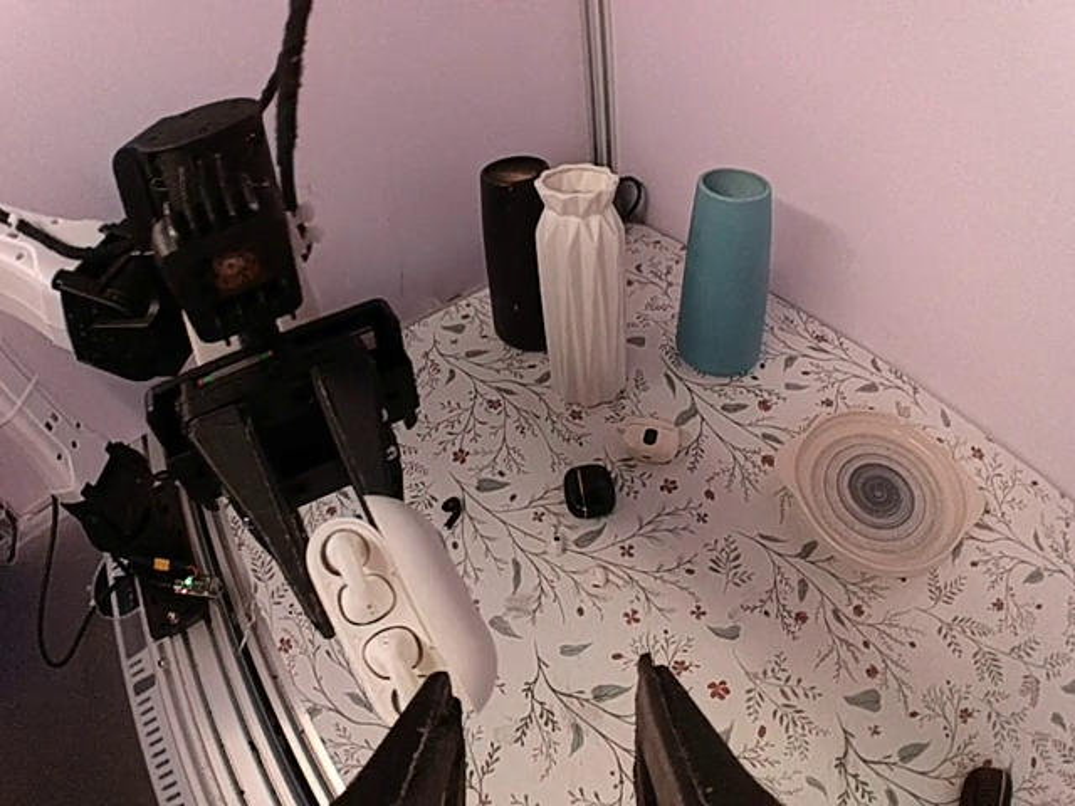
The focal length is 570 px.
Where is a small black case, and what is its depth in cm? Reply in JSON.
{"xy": [590, 489], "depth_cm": 50.1}
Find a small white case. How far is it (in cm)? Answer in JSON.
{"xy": [650, 440], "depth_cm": 53.6}
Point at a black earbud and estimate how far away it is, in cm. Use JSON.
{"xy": [450, 507], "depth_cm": 52.3}
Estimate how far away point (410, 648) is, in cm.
13.8
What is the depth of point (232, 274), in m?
0.134
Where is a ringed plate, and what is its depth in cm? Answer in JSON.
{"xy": [880, 491], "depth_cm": 47.3}
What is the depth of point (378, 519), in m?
0.150
